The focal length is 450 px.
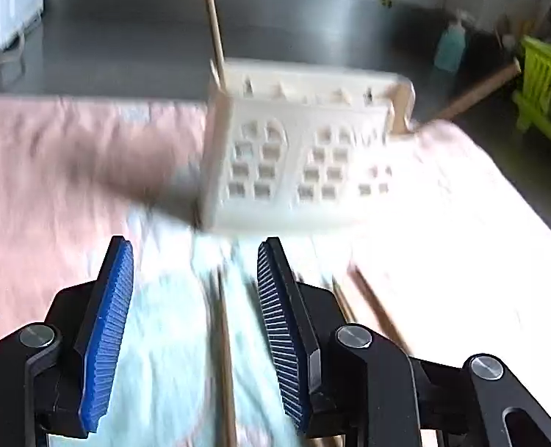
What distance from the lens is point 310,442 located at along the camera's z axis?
278 millimetres

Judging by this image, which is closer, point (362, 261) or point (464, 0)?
point (362, 261)

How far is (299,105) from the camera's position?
339 mm

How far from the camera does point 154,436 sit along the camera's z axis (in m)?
0.257

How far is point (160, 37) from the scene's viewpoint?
0.854 metres

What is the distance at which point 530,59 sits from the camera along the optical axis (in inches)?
31.47

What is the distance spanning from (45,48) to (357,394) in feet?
2.745

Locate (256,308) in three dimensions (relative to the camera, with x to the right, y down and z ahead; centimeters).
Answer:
(-1.3, 6.8, 35.8)

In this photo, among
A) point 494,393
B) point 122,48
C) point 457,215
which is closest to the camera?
point 494,393

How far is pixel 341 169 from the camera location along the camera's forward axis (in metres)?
0.395

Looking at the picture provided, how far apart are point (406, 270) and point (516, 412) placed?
0.374 m

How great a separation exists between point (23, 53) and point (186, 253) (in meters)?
0.553

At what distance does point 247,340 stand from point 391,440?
0.279 m

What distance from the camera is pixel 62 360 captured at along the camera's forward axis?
74 mm

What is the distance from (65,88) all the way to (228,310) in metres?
0.453

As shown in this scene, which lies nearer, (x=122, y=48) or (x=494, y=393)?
(x=494, y=393)

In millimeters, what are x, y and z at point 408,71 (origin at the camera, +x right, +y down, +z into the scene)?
(324, -343, 1002)

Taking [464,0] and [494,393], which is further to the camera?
[464,0]

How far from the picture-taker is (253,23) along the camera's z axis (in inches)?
41.63

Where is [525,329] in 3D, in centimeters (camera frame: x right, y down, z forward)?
(24.8, 11.3, 39.1)

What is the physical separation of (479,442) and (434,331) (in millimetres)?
335

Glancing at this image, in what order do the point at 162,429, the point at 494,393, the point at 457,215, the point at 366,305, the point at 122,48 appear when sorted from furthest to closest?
the point at 122,48 > the point at 457,215 > the point at 366,305 > the point at 162,429 > the point at 494,393

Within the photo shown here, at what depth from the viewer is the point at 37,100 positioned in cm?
53.2
